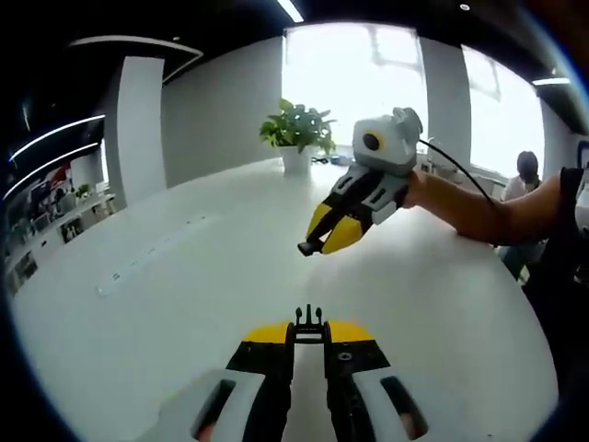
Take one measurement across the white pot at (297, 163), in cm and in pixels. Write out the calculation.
Real span ≈ 12.7 cm
Edge pixels: (282, 160), (310, 160)
Apparent span = 310 - 282 = 28 px
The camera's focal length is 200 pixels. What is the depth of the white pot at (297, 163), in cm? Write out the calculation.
Distance = focal length · real span / apparent span = 200 · 12.7 / 28 = 90.7 cm
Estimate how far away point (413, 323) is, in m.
0.146
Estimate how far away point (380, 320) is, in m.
0.156
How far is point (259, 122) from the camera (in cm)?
206.2
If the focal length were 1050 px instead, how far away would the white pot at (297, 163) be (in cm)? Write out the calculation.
Distance = focal length · real span / apparent span = 1050 · 12.7 / 28 = 476.2 cm
